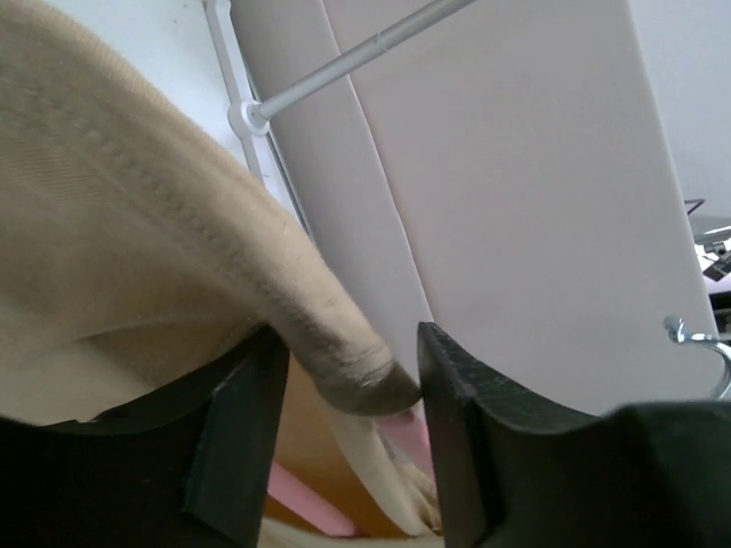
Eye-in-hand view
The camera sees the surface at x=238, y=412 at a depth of 9.2 centimeters.
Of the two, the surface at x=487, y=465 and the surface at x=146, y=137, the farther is the surface at x=146, y=137.
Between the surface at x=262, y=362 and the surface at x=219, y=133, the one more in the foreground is the surface at x=262, y=362.
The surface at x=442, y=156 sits 67.6 centimeters from the camera.
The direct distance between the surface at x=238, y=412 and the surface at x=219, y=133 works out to 61.0 centimeters.
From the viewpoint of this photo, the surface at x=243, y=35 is 72.5 centimeters away.
